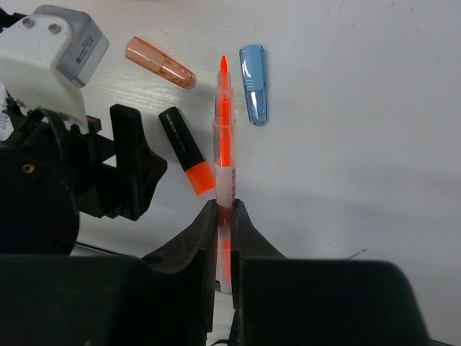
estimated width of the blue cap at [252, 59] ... 23 mm
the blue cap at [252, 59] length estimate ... 85 mm
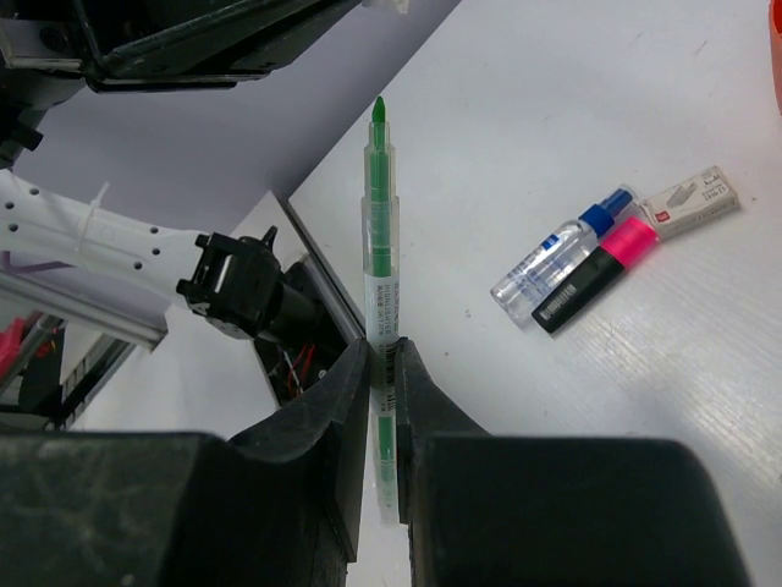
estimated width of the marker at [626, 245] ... 26 mm
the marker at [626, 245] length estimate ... 103 mm
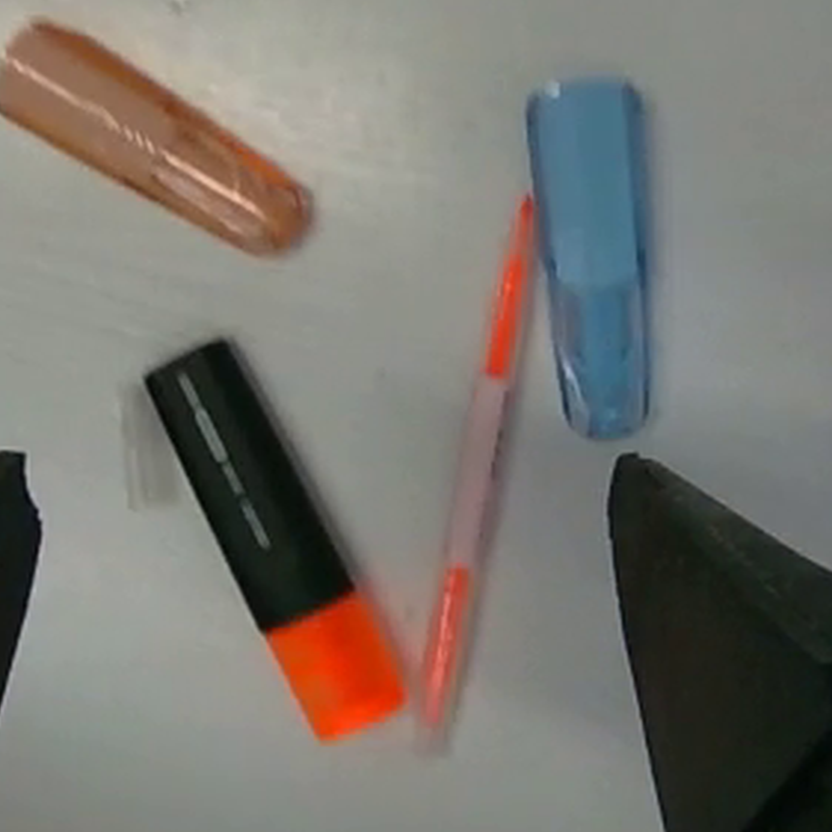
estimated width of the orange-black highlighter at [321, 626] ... 26 mm
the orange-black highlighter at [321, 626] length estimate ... 103 mm
